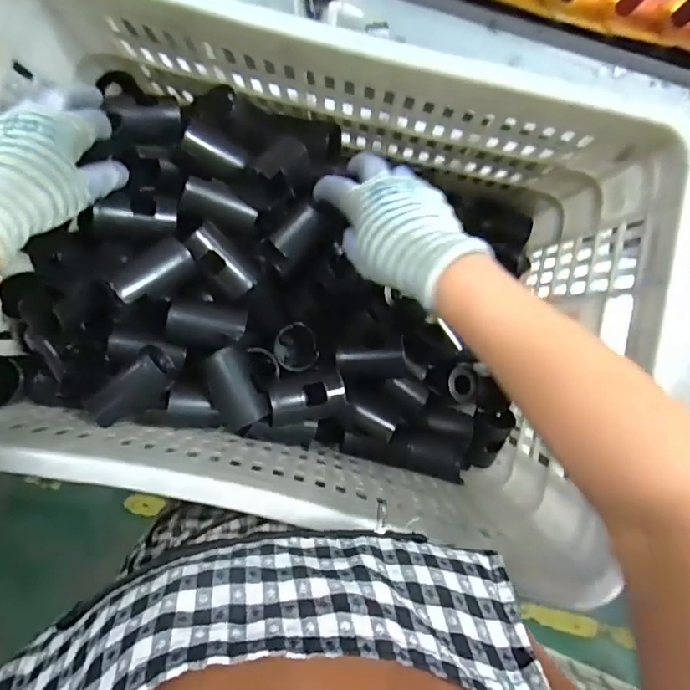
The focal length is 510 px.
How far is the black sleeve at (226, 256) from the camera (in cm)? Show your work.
Edge pixels: (195, 230), (248, 292)
True size ≈ 7.3 cm
Size in pixels = sqrt((248 - 195)^2 + (292 - 230)^2) = 82 px
Depth = focal length * true size / size in pixels = 510 * 7.3 / 82 = 45.4 cm
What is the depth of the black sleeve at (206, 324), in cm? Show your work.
Edge pixels: (166, 319), (245, 332)
True size ≈ 7.1 cm
Size in pixels = sqrt((245 - 166)^2 + (332 - 319)^2) = 80 px
Depth = focal length * true size / size in pixels = 510 * 7.1 / 80 = 45.3 cm
